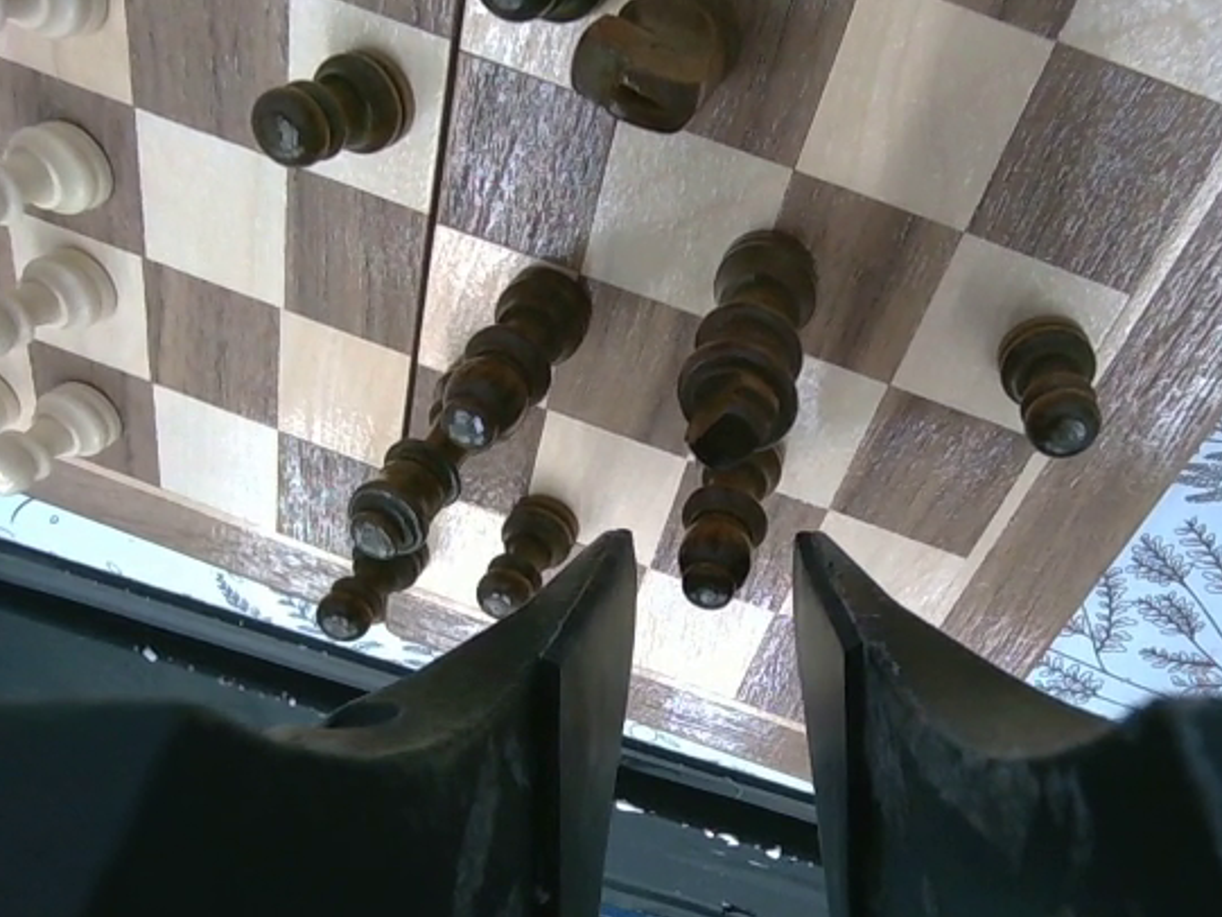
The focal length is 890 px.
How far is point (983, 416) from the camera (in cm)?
16.1
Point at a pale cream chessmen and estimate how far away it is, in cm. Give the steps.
Pixel: (55, 168)
Edges: (36, 124), (51, 211)
Apparent size = √((51 − 36)² + (211 − 124)²) = 88 px
Actual size ≈ 1.5 cm
Distance from the camera = focal length × actual size ÷ apparent size = 890 × 1.5 ÷ 88 = 15.2 cm
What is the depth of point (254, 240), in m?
0.169
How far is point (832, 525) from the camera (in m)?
0.180
